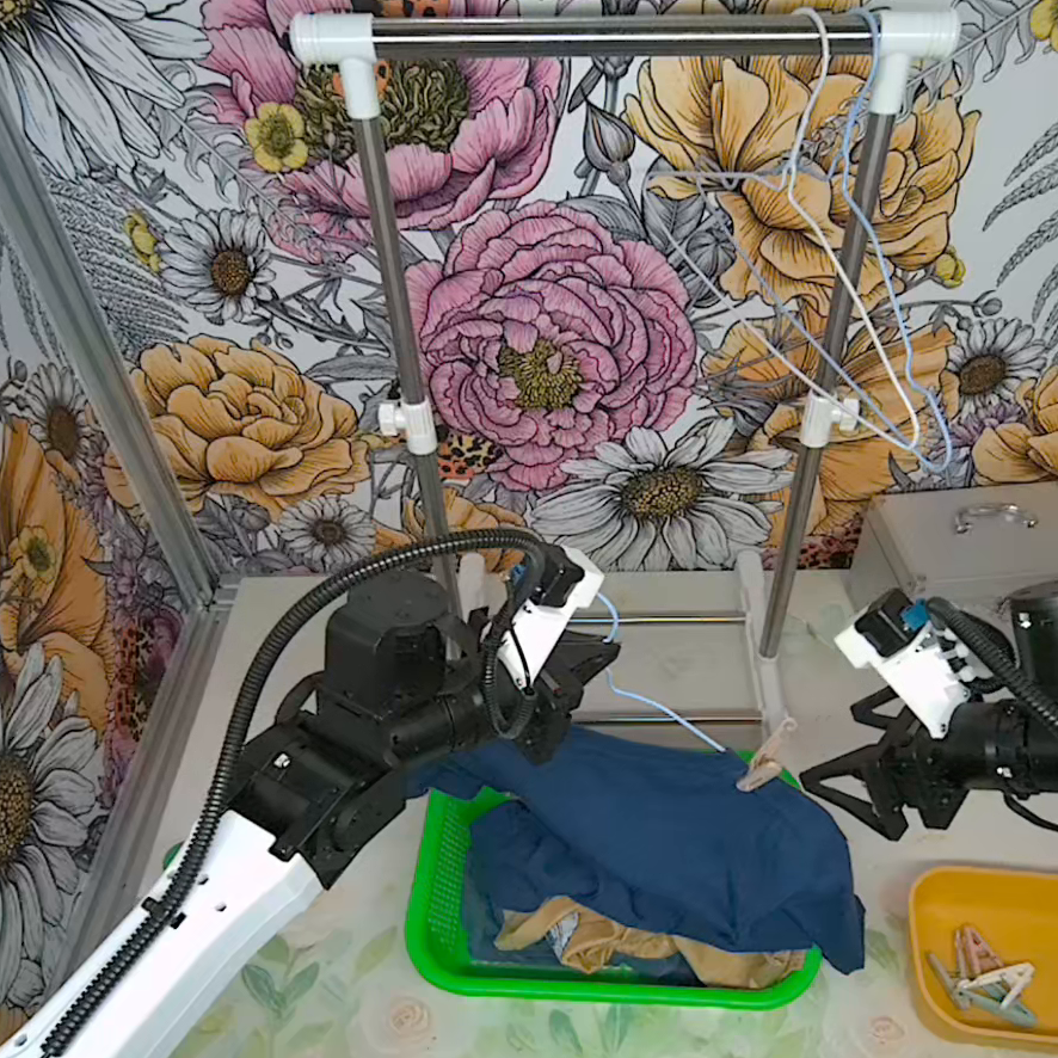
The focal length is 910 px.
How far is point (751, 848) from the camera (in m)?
0.755
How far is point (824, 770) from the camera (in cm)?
62.0
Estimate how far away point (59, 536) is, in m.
0.955
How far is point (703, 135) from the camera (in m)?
0.853
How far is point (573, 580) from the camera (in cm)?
56.0
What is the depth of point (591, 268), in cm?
95.0
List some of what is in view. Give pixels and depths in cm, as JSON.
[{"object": "pink clothespin on blue shirt", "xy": [977, 954], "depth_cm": 88.7}, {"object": "tan t-shirt", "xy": [584, 943], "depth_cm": 80.4}, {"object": "metal clothes rack", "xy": [357, 38], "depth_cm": 59.0}]
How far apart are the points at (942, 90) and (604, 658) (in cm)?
62.9
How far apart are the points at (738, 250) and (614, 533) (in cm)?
40.2
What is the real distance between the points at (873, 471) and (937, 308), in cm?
22.1
